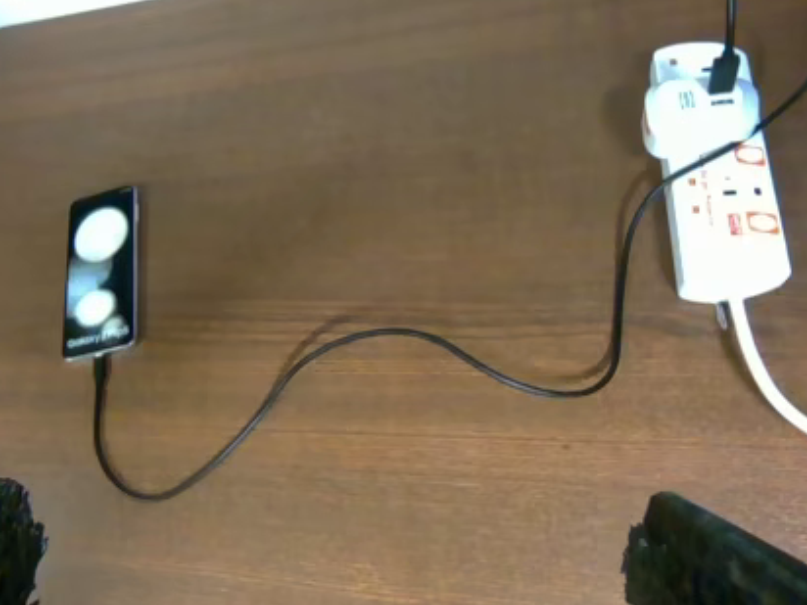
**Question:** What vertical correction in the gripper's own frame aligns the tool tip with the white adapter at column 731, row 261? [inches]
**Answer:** Down: 3.4 inches

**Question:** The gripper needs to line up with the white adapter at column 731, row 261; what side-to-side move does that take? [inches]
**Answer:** Right: 10.0 inches

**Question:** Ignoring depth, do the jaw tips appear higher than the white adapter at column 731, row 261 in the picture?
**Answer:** No

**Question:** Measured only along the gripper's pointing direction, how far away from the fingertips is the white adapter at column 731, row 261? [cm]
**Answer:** Approx. 31.4 centimeters

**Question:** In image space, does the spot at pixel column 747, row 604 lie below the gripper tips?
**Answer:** Yes

